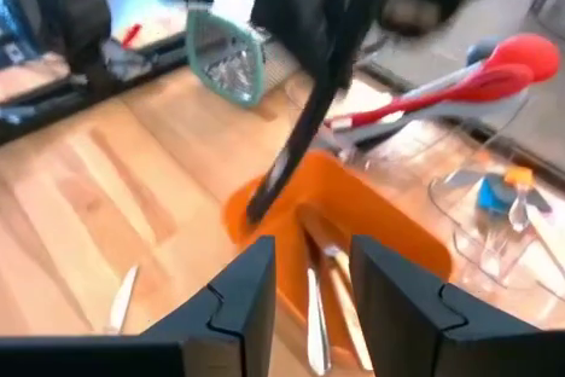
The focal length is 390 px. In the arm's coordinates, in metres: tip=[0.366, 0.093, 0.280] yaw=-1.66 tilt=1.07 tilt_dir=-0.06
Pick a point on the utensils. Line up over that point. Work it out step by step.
Utensils: pixel (316, 308)
Where the gripper would land: below the image
Gap right in the image ~ 0.009 m
Gap up in the image ~ 0.088 m
Image right, in the arm's axes = (cos(yaw), sin(yaw)) = (cos(-1.66), sin(-1.66)) = (-0.089, -0.996)
Image up, in the arm's axes = (-sin(yaw), cos(yaw)) = (0.996, -0.089)
Move = gap right * image right + gap up * image up = 0.009 * (-0.089, -0.996) + 0.088 * (0.996, -0.089) = (0.087, -0.017) m
Goal = tip + move = (0.366, 0.093) + (0.087, -0.017) = (0.453, 0.076) m
Distance to move = sqrt(0.087**2 + (-0.017)**2) = 0.089 m
Lined up before the move (within 0.02 m)? 0.089 >= 0.02, so no
